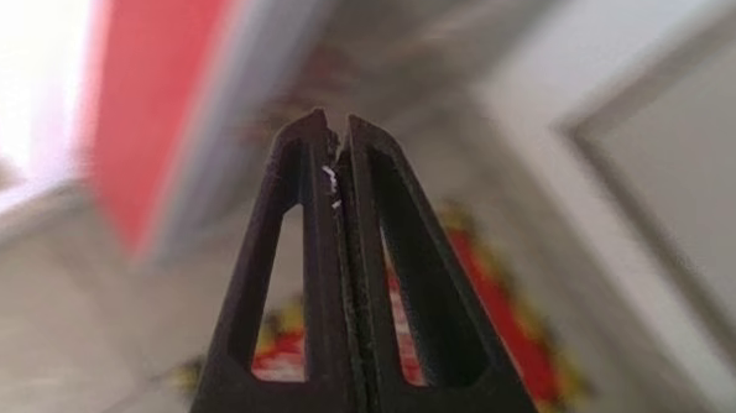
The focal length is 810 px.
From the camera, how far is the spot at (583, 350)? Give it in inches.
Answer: around 59.0 inches
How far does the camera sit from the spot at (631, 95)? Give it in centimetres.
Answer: around 123.6 centimetres
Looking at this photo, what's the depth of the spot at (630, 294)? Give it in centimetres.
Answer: around 145.5 centimetres
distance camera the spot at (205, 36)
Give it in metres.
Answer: around 0.592 metres
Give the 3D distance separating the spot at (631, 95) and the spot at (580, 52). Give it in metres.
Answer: around 0.098 metres
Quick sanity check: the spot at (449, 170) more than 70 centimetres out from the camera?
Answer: yep
